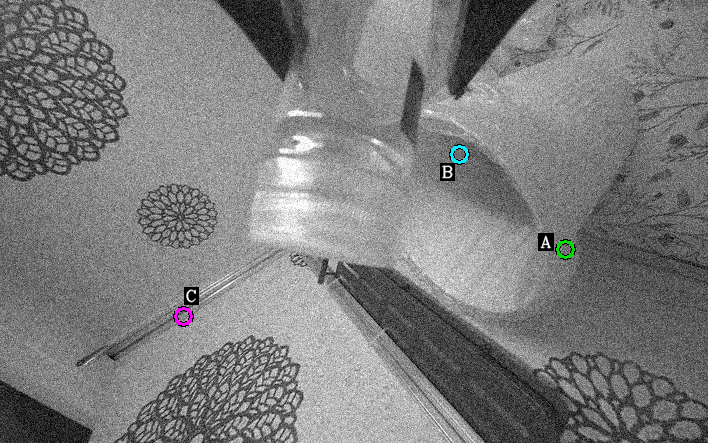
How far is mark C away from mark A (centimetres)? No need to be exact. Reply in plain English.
Mark A lies at a distance from mark C of about 88 cm.
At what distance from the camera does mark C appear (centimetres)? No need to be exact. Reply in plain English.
Measured from the camera, mark C is 70 cm away.
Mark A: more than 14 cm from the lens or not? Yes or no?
yes
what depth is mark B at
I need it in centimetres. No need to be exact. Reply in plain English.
The distance from the camera to mark B comes out to 48 cm.
